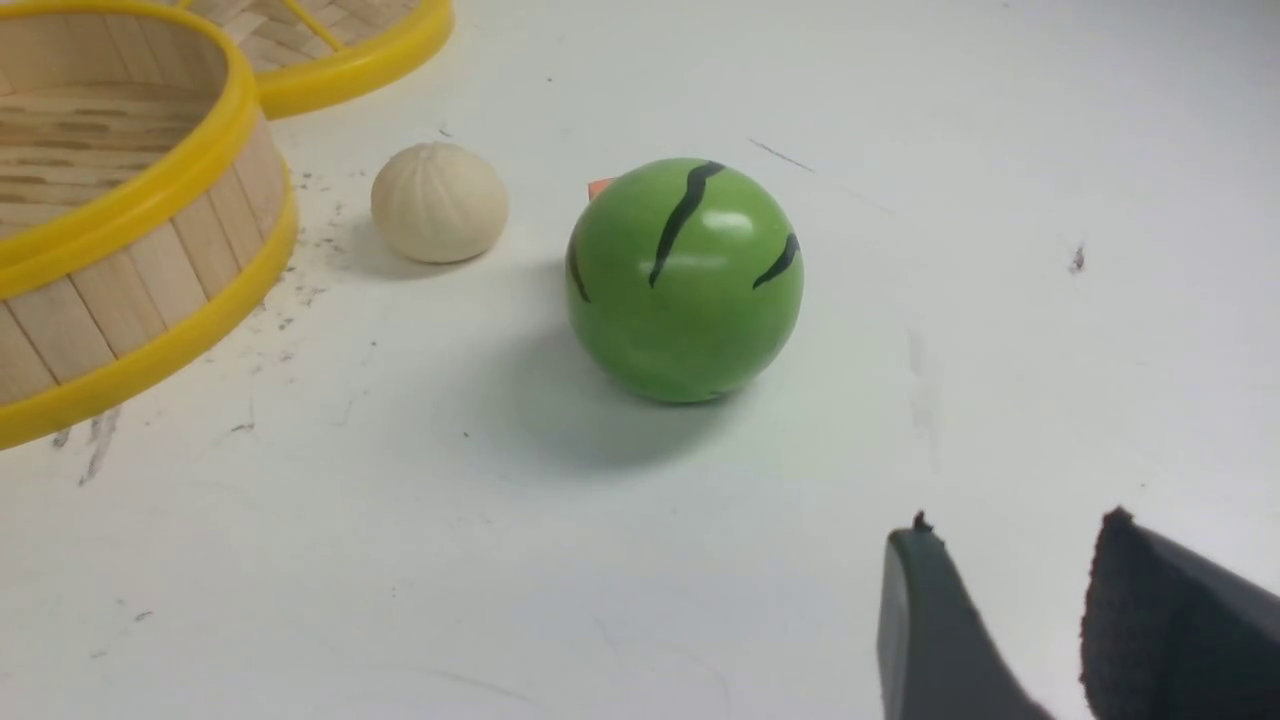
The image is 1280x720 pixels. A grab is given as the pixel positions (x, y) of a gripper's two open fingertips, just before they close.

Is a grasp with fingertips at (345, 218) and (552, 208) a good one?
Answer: Yes

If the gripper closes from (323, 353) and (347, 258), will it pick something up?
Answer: No

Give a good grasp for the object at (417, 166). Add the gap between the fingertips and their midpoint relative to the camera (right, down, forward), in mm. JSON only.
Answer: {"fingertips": [[354, 213], [543, 229]], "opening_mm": 82, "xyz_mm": [-86, -63, 371]}

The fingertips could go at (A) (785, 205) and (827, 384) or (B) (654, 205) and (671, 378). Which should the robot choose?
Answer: B

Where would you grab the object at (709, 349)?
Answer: [[539, 274], [829, 288]]

